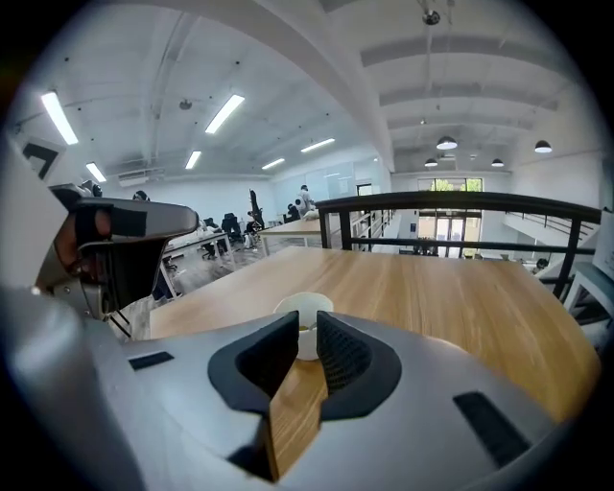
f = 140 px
depth margin the point at (337, 259) over the cup located at (317, 302) (m): 0.38
camera-to-point at (338, 110) distance (m): 3.26
the point at (338, 110) ↔ the cup located at (317, 302) distance (m): 5.00
the point at (391, 196) depth value (m): 0.60
real distance the point at (366, 166) to the point at (327, 260) (m): 5.49
